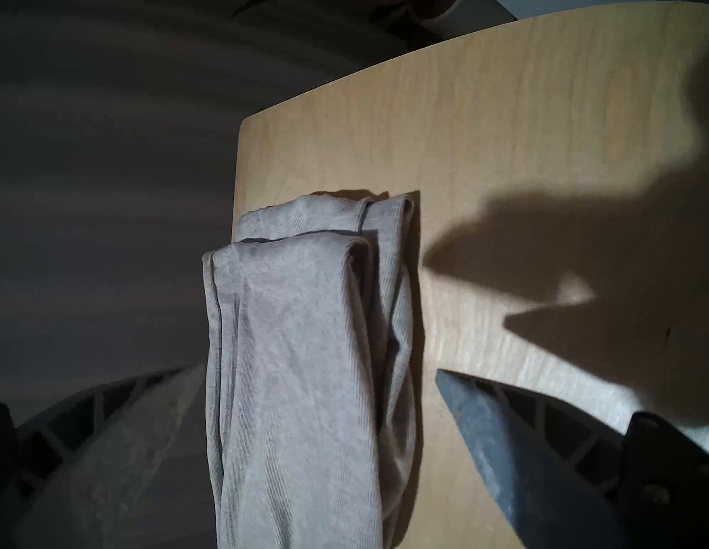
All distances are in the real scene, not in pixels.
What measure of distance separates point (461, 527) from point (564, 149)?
7.27 inches

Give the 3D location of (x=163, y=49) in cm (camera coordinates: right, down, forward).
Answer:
(-43.2, -52.5, 69.2)

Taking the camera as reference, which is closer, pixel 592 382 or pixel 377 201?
pixel 592 382

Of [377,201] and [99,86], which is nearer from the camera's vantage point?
[377,201]

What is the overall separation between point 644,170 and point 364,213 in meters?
0.126

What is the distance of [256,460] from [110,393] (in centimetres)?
26.9

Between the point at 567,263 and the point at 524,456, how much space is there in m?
0.088

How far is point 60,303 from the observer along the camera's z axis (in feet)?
2.223

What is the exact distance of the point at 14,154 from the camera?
0.555 meters

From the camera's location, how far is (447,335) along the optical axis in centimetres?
17.5

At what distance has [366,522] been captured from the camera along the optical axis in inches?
6.81

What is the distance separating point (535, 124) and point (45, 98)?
89.5 cm

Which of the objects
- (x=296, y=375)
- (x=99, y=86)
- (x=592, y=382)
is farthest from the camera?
(x=99, y=86)

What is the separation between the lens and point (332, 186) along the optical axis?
0.247m

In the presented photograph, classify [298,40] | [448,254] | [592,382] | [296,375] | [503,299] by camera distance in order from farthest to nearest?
1. [298,40]
2. [296,375]
3. [448,254]
4. [503,299]
5. [592,382]

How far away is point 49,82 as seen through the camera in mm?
564

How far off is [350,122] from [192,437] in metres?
1.098

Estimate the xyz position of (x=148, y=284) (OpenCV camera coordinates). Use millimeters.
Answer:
(-510, 26, 798)

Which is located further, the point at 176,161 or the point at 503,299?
the point at 176,161

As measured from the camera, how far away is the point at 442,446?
0.177m

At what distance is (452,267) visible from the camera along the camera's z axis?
0.566ft

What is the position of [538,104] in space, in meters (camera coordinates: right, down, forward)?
(0.077, -0.070, 0.136)

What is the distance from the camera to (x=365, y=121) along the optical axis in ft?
0.714
